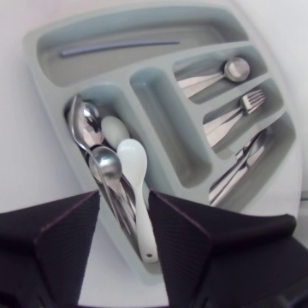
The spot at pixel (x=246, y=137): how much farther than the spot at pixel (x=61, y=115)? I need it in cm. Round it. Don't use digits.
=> twelve centimetres
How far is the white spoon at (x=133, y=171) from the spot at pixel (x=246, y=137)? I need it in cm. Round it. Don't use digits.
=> eighteen centimetres
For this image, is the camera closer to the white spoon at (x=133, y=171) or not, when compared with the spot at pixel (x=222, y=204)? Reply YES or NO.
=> YES
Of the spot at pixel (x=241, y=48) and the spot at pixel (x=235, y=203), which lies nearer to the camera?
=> the spot at pixel (x=235, y=203)
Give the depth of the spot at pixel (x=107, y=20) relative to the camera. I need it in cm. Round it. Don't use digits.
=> eighteen centimetres
